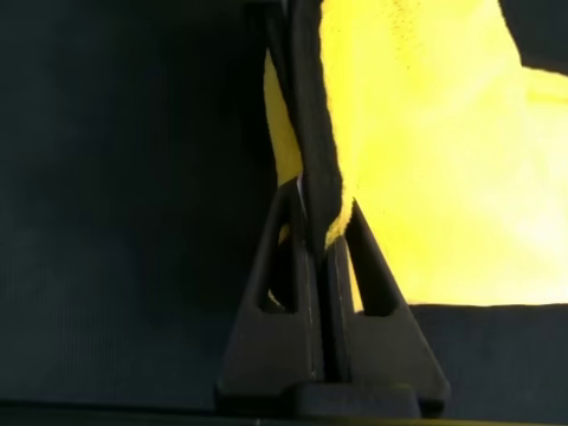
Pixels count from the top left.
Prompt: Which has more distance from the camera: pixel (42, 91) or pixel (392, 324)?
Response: Pixel (42, 91).

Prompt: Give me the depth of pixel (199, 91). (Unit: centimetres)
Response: 16.1 centimetres.

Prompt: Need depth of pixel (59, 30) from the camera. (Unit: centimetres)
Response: 13.8 centimetres.

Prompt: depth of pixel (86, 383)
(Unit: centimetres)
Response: 14.2 centimetres.

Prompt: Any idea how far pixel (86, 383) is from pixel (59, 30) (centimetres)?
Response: 13.4 centimetres.

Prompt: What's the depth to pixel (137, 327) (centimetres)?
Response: 15.0 centimetres.

